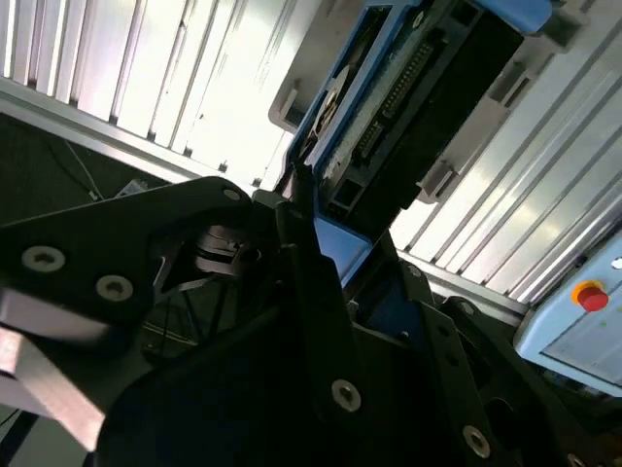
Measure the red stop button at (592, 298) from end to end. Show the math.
Physical size ≈ 2.8 cm
Endpoints: (583, 289), (601, 307)
Apparent size = sqrt((601 - 583)^2 + (307 - 289)^2) = 25 px
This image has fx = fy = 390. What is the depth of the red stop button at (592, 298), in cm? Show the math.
Distance = focal length * physical size / apparent size = 390 * 2.8 / 25 = 43.7 cm
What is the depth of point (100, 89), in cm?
37.6
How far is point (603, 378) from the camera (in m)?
0.547
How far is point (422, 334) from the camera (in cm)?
9.2
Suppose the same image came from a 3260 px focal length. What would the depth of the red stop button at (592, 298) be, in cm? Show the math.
Distance = focal length * physical size / apparent size = 3260 * 2.8 / 25 = 365.1 cm
